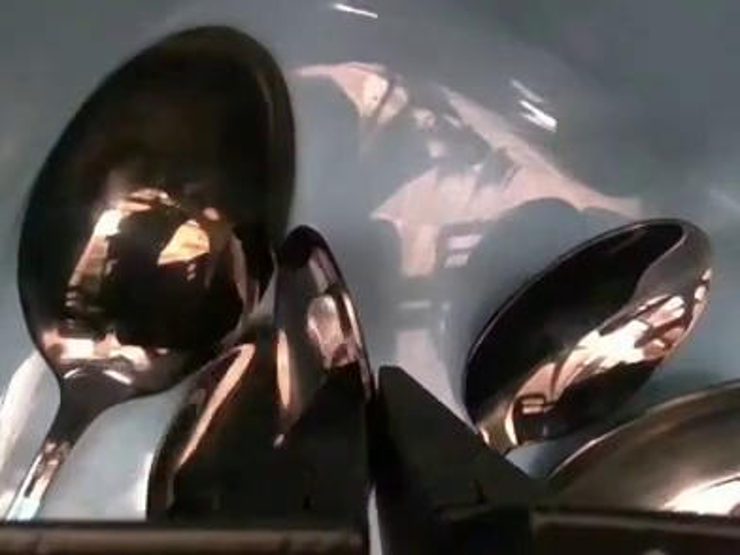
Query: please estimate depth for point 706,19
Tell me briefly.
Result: Close to 4.9 inches.
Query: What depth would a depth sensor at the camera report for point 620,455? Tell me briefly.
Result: Roughly 4.5 inches from the viewpoint.
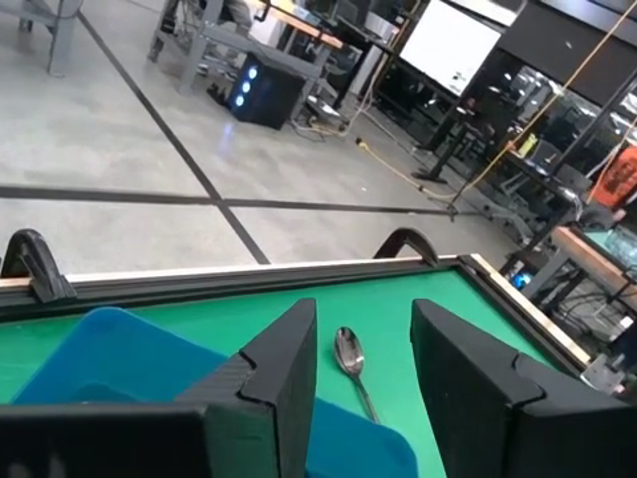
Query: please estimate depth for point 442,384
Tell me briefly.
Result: Close to 3.3 inches.
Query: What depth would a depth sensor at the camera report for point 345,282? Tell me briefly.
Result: Roughly 23.6 inches from the viewpoint.
